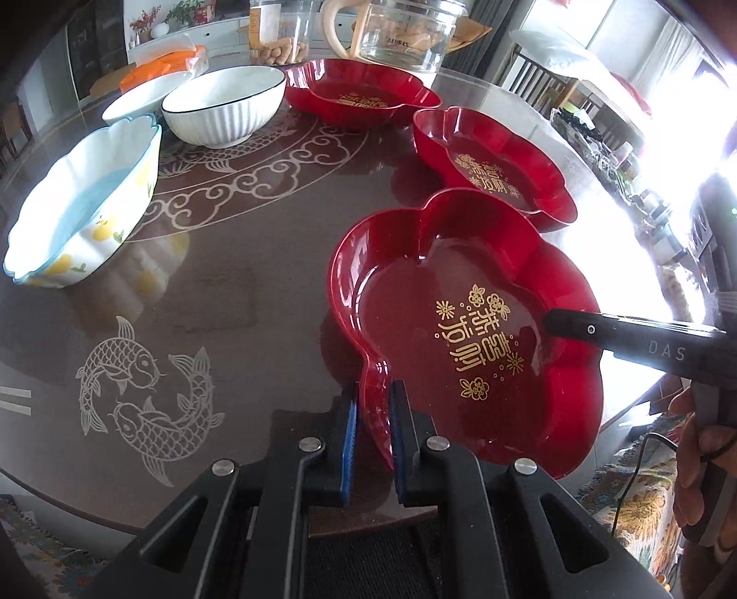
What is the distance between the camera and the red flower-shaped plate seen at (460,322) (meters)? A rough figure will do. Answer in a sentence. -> It's about 0.16 m away.
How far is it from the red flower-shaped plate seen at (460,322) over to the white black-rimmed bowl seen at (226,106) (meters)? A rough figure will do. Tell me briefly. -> About 0.22 m, straight-line.
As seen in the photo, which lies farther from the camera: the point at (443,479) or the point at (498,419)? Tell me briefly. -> Probably the point at (498,419).
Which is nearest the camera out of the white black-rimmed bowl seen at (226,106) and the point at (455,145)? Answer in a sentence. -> That's the white black-rimmed bowl seen at (226,106).
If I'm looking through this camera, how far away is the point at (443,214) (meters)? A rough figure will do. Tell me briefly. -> Roughly 0.17 m from the viewpoint.
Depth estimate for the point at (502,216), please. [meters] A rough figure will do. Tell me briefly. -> About 0.17 m from the camera.
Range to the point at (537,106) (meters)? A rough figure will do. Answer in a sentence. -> That's 1.36 m.
